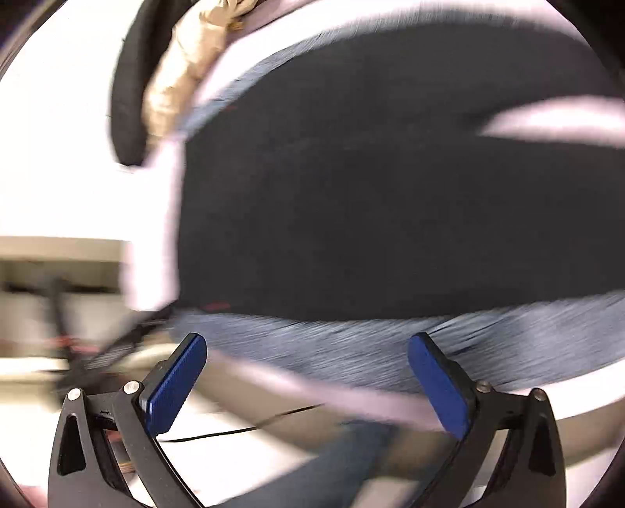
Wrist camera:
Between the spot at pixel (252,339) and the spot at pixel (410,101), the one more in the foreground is the spot at pixel (410,101).
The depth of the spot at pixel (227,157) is 242 millimeters.
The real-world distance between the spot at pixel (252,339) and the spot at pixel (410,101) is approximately 240 millimeters.
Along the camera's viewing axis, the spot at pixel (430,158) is 119 millimeters out.
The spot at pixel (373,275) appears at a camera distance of 140 millimeters.
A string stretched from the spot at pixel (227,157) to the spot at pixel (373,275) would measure 210 millimeters.
